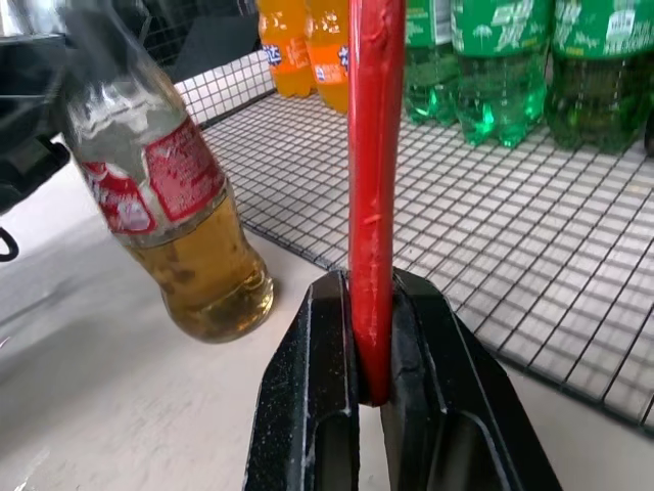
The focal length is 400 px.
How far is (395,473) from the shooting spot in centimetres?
6.5

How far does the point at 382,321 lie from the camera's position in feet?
0.22

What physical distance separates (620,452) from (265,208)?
233 mm

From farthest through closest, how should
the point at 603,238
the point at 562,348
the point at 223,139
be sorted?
1. the point at 223,139
2. the point at 603,238
3. the point at 562,348

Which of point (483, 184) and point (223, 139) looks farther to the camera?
point (223, 139)

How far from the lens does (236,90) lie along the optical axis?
53.6cm

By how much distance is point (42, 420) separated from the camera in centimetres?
19.2

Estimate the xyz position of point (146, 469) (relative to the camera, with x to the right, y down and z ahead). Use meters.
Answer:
(-0.071, 0.091, 0.160)

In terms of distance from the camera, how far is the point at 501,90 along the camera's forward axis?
26.1 cm

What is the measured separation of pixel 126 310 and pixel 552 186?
0.27m

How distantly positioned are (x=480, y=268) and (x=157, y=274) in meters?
0.15

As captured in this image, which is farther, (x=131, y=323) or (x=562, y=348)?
(x=131, y=323)

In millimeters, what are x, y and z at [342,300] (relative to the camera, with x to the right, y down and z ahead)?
(4, 11, 76)

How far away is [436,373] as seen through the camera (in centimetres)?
6.1

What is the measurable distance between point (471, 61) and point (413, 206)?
0.331 feet

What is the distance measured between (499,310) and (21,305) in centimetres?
30.1

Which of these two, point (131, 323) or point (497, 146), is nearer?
point (131, 323)

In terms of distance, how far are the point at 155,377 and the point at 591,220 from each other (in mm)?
235

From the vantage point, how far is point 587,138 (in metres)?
0.24

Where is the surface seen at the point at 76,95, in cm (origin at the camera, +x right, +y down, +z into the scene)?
(-8.5, -5.1, 13.6)

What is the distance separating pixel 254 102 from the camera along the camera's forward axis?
49.8 centimetres

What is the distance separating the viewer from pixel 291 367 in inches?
2.54

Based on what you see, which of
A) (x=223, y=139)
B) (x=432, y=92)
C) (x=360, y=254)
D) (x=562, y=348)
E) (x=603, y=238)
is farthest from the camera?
(x=223, y=139)
